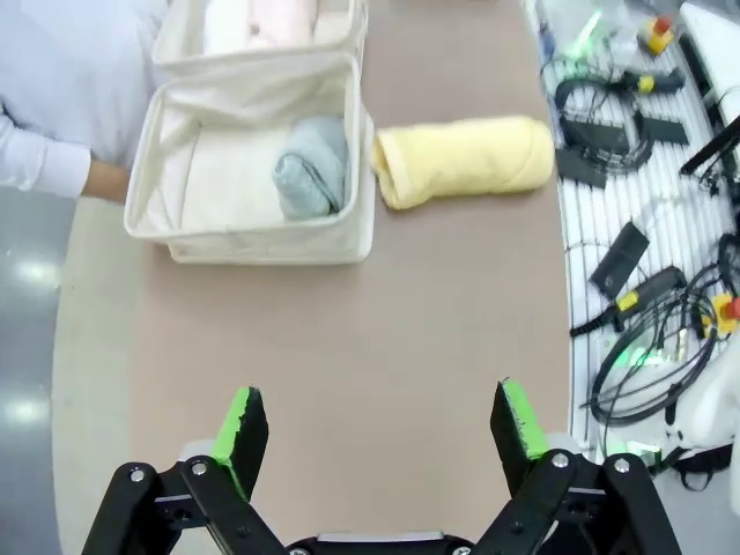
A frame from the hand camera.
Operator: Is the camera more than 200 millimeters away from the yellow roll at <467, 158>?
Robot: Yep
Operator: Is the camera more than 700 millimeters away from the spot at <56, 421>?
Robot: Yep
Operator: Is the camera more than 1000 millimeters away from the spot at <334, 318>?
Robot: Nope
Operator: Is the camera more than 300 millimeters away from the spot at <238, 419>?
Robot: Nope
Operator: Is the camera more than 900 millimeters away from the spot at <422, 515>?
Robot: Nope
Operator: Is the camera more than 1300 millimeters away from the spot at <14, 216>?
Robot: Yep
